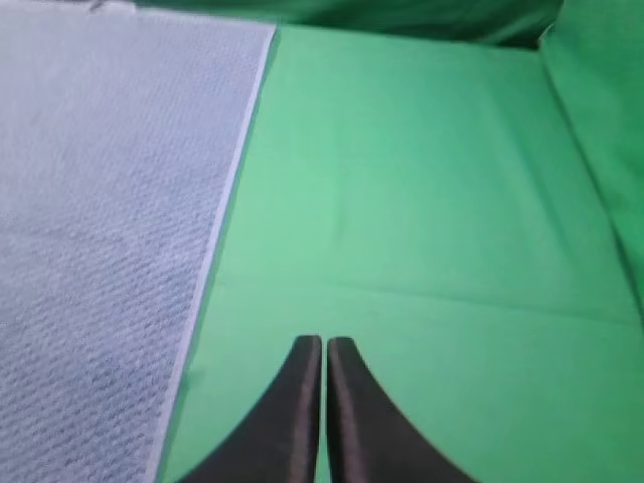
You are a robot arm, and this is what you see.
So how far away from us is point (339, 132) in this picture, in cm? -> 53.6
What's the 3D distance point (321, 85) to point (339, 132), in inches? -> 3.2
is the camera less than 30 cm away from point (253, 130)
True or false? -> False
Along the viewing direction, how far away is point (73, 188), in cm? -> 47.1
